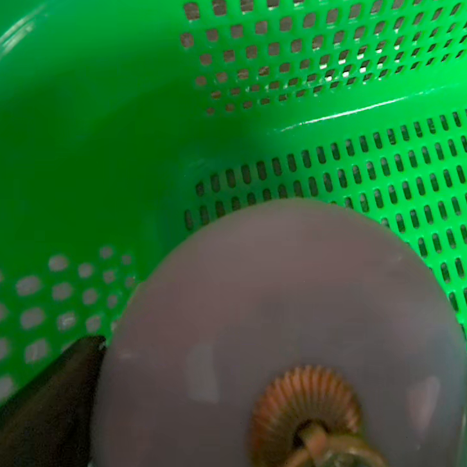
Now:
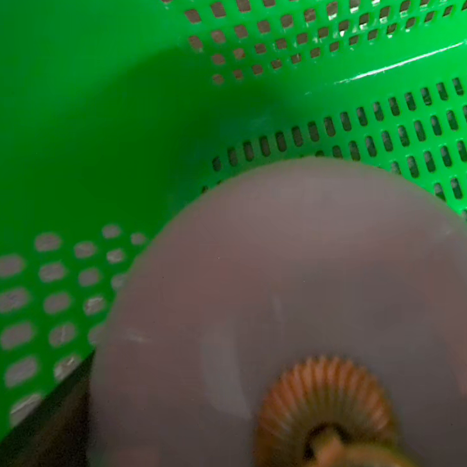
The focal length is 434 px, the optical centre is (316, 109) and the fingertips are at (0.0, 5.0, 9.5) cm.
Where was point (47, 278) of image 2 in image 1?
[58, 296]
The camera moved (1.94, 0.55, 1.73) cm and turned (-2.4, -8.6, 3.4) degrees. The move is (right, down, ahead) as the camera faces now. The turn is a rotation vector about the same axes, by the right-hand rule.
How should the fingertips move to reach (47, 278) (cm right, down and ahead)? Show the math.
Match in image 1: (58, 296)
Lens distortion: small
With the camera's turn undone = (58, 296) rotated by (2.4, 8.6, -3.4) degrees = (153, 274)
Parallax in x = 153 − 47 = 106 px
Pixels from centre = 153 − 316 = -163 px
Depth = (focal length × move right − pixels from centre × move ahead) ÷ parallax = (434 × 1.94 − (-163) × 1.73) ÷ 106 = (841.96 − (-281.99)) ÷ 106 = 1123.95 ÷ 106 = 10.6 cm
Right of the camera ≈ -6.6 cm
Down from the camera ≈ 3.9 cm
Offset = (right, down, depth) − fingertips = (-6.6, 3.9, 10.6) − (0.0, 5.0, 9.5) = (-6.6, -1.1, 1.1) cm
Would closing now pinch that exact spot? no
